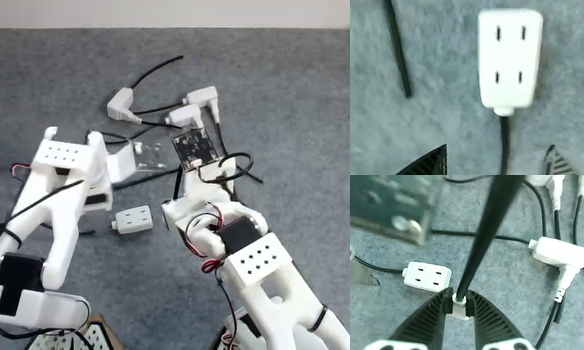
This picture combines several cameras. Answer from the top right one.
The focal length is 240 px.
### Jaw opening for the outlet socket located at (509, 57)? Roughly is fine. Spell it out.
thirty millimetres

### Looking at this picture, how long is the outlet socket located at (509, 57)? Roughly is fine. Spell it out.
fifty-seven millimetres

